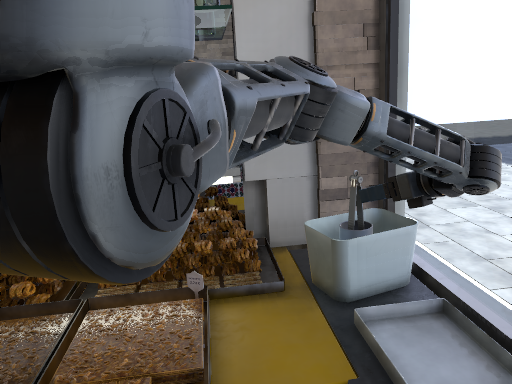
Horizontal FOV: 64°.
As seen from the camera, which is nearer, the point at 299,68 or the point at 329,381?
the point at 299,68

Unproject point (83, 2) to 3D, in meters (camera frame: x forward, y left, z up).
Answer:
(0.141, 0.059, 0.065)

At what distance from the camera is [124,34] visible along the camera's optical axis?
0.501ft

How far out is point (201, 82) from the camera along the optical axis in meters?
0.268

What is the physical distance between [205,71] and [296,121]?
238mm

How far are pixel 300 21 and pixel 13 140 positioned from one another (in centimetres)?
112.3

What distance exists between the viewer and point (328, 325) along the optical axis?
2.828 feet

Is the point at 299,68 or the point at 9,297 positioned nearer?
the point at 299,68

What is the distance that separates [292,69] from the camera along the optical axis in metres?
0.515

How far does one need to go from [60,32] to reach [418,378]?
2.423 ft

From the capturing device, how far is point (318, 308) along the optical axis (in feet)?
3.050

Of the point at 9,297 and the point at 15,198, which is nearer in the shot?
the point at 15,198

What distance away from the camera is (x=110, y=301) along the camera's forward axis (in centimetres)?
95.7

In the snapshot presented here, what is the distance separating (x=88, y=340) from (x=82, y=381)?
126mm

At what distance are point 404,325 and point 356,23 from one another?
0.808 meters

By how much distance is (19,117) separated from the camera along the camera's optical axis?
0.150m

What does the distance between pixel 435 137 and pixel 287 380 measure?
47.3 centimetres

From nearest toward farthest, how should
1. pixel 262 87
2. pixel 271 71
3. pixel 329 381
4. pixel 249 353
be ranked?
1. pixel 262 87
2. pixel 271 71
3. pixel 329 381
4. pixel 249 353

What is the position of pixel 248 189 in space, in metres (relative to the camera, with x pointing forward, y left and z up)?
(1.295, 0.024, 0.008)

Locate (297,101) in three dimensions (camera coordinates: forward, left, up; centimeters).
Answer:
(48.8, -4.9, 10.7)

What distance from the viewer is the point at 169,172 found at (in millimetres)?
191

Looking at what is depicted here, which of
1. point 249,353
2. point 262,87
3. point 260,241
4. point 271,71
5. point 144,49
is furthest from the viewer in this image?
point 260,241

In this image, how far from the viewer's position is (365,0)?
1.143m
